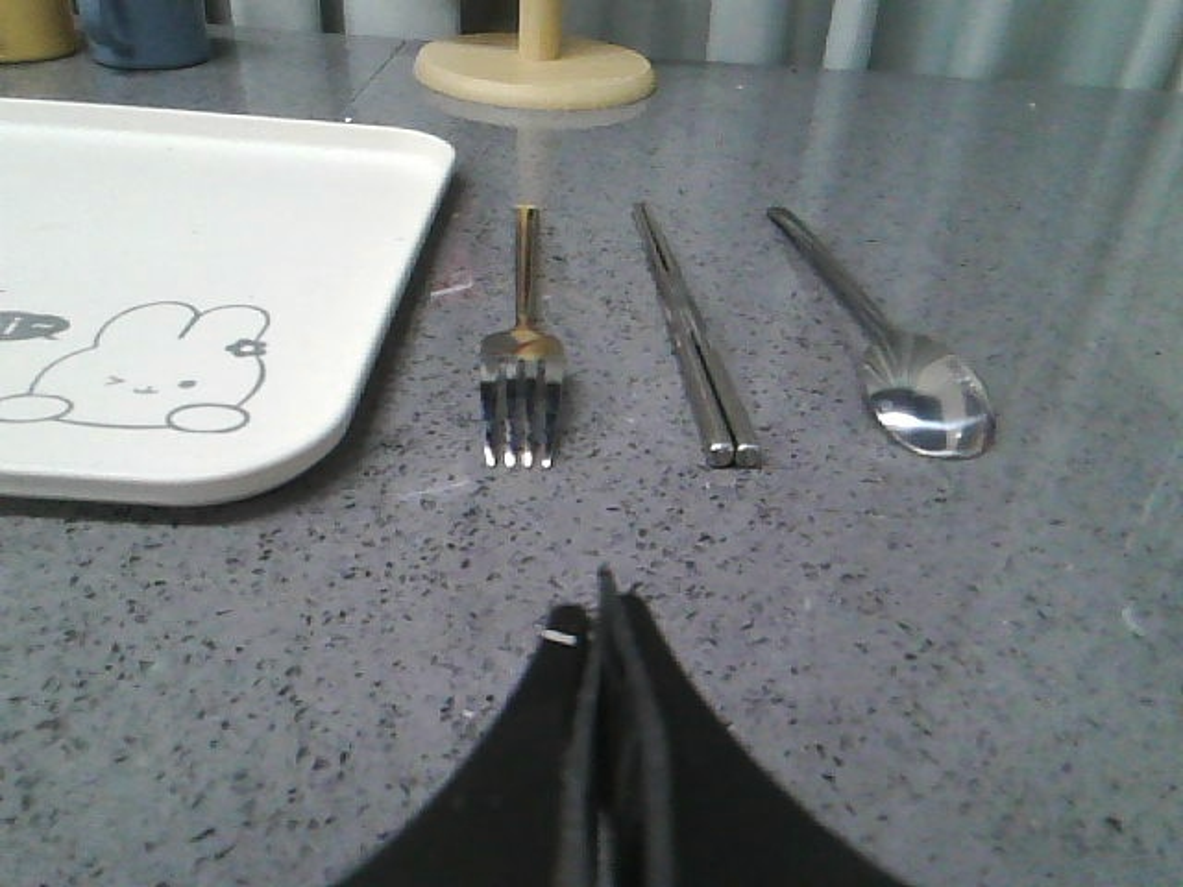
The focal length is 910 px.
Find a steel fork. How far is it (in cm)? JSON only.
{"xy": [520, 353], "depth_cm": 25.7}
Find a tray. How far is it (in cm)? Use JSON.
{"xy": [187, 298], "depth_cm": 29.8}
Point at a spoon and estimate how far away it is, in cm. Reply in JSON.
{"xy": [888, 340], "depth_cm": 29.3}
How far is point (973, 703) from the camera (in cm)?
18.1
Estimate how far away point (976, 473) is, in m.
0.246
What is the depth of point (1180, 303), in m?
0.347
